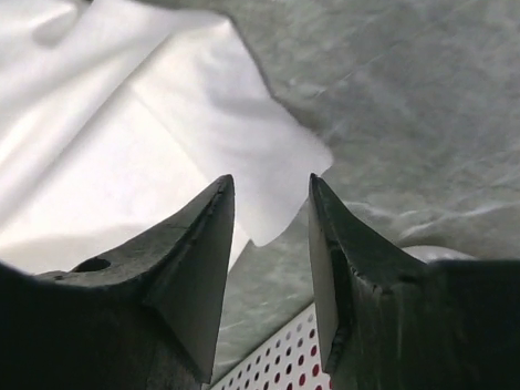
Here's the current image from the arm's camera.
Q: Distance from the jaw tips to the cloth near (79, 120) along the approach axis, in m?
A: 0.049 m.
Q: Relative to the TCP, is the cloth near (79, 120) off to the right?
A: No.
